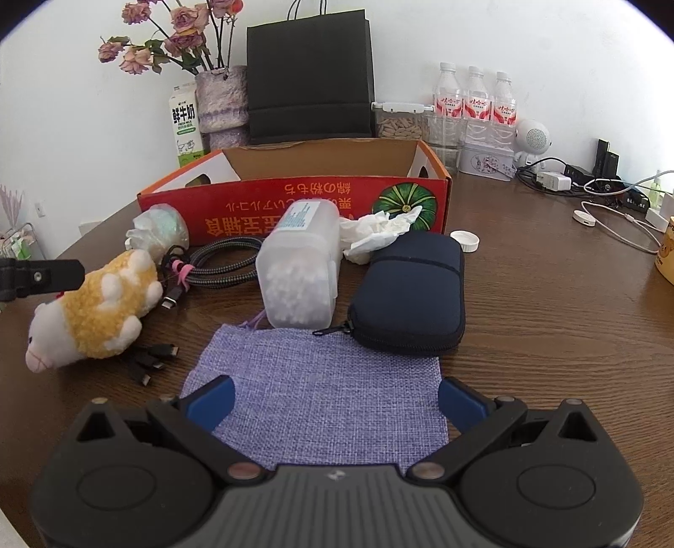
For this image, determine the depth of point (458, 200).
405 millimetres
what is distance between point (273, 62) and point (549, 423)
687 millimetres
What is the distance between point (356, 422) and point (458, 200), measured point to point?
366 millimetres
Estimate the distance between the camera and point (167, 497).
43 millimetres
Tell me how far into the scene point (124, 137) sits, measured from the camera.
726 millimetres
Which is nearest the camera out of point (122, 96) and point (356, 422)?
Point (356, 422)
